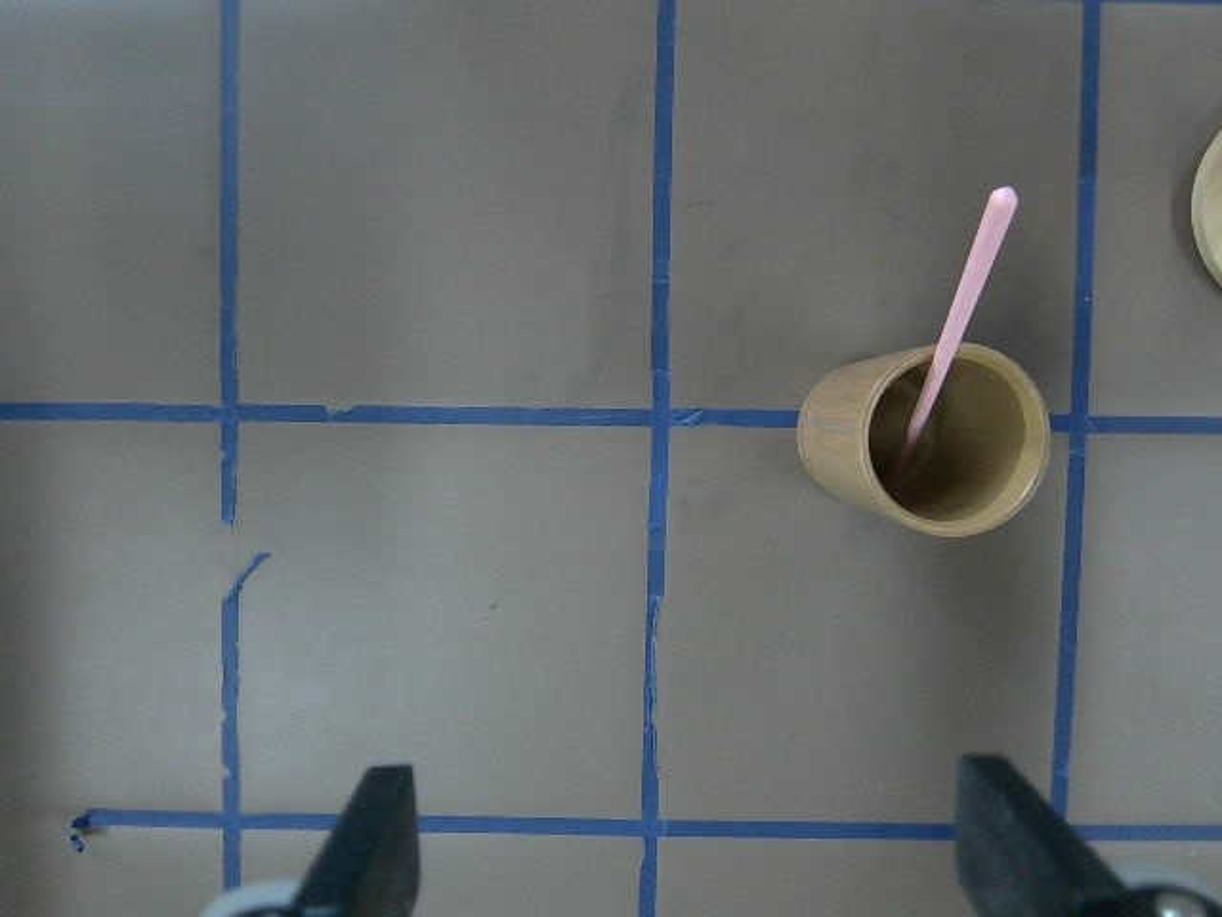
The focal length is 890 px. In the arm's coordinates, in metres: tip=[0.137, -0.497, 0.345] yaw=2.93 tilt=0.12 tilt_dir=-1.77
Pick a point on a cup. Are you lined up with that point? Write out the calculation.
Cup: pixel (974, 472)
Going straight down, the gripper lands at: (640, 563)
Gap right in the image ≈ 0.160 m
Gap up in the image ≈ 0.050 m
Image right, in the arm's axes = (cos(yaw), sin(yaw)) = (cos(2.93), sin(2.93)) = (-0.978, 0.210)
Image up, in the arm's axes = (-sin(yaw), cos(yaw)) = (-0.210, -0.978)
Move = gap right * image right + gap up * image up = 0.160 * (-0.978, 0.210) + 0.050 * (-0.210, -0.978) = (-0.167, -0.015) m
Goal = tip + move = (0.137, -0.497) + (-0.167, -0.015) = (-0.030, -0.512) m
Length of the move = sqrt((-0.167)^2 + (-0.015)^2) = 0.168 m
Lined up (within 0.02 m)? 0.168 >= 0.02, so no
